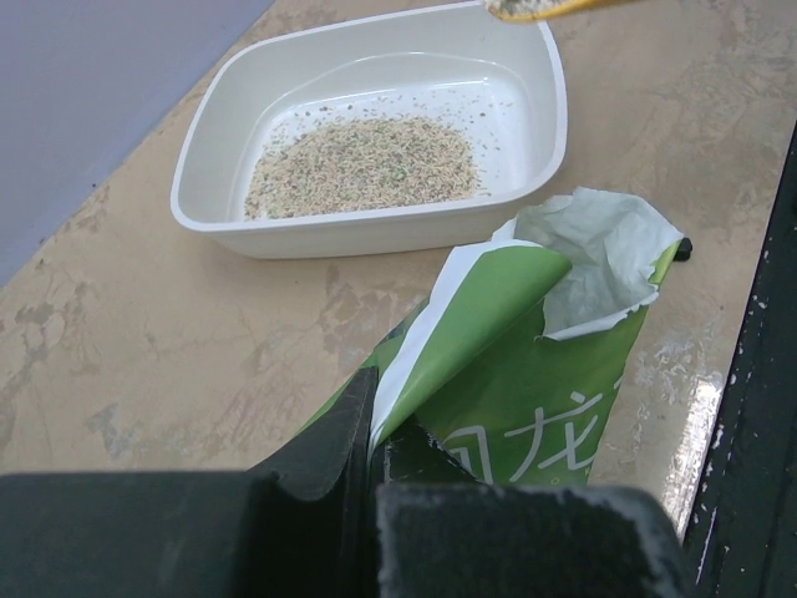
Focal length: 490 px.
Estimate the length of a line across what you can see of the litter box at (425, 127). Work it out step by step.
Physical size ≈ 35.8 cm
Edge pixels: (180, 156), (566, 111)
Size in the image = √((566 − 180)² + (156 − 111)²) = 389 px
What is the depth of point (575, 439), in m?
0.19
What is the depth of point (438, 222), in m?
0.39
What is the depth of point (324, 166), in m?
0.52
